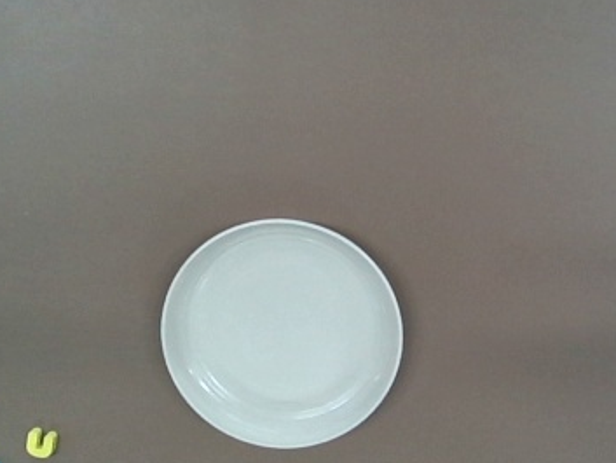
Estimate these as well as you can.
**At what distance from the camera does the beige plate @ column 280, row 332 appear, in inches? Just the number.**
22.8

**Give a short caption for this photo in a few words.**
Pale plate and yellow letter U

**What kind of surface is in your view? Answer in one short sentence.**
It is a plain, brownish-grey flat surface.

**How far is the spot at column 337, row 367 from me, looking through this camera, in inches? Just the number.**
22.8

**The spot at column 199, row 138 — depth, in inches? Just the number.**
22.0

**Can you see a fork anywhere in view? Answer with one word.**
No

**Give me the depth of the spot at column 548, row 254. Answer in inches. Just the number.**
21.3

